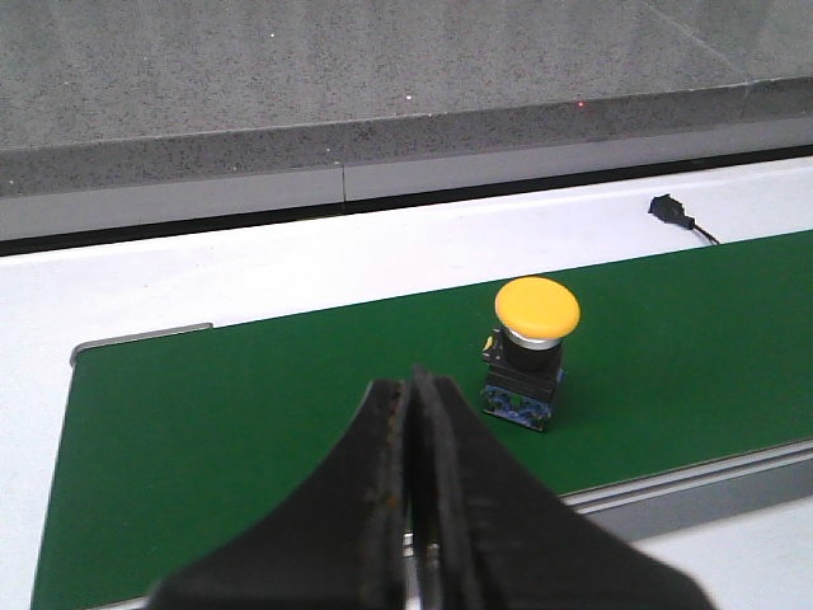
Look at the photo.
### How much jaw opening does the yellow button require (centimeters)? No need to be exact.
About 4 cm.

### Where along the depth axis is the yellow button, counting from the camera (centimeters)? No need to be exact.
28 cm from the camera.

